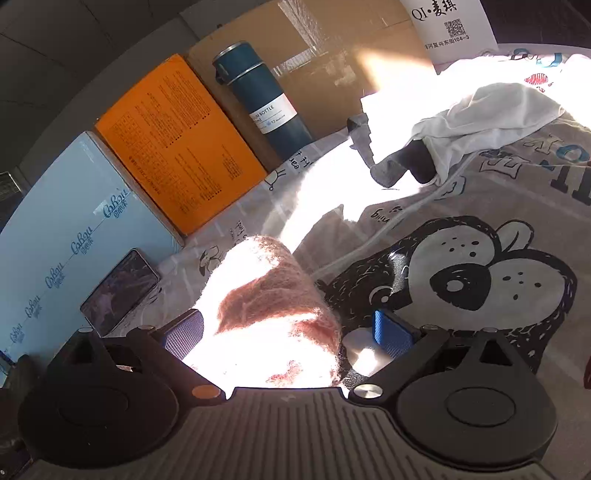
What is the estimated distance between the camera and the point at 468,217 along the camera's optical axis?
0.157 metres

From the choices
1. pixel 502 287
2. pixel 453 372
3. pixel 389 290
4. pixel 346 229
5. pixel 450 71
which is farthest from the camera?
pixel 450 71

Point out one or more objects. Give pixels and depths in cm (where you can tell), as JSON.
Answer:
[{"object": "dog-print garment", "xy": [472, 280], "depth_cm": 12.4}, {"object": "dark bottle", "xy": [262, 99], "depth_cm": 35.8}, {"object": "sweater", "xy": [270, 310]}, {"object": "orange box", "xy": [177, 144], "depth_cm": 42.8}]

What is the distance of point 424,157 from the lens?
20.7 centimetres

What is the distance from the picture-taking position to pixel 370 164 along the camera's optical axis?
0.283m

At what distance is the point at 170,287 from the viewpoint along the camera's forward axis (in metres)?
0.325

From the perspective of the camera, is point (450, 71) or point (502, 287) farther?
point (450, 71)

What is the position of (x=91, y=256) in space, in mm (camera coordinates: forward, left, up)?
(381, 329, -17)

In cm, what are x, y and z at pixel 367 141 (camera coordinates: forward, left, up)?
(30.4, -9.8, 12.5)

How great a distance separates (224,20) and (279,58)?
155.78 inches

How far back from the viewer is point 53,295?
355 millimetres

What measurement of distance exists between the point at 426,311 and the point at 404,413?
97mm

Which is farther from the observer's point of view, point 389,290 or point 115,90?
point 115,90

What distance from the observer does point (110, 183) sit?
1.228 ft

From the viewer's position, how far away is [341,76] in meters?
0.422

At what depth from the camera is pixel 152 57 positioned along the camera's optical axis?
2.870 metres

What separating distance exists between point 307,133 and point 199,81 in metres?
0.205
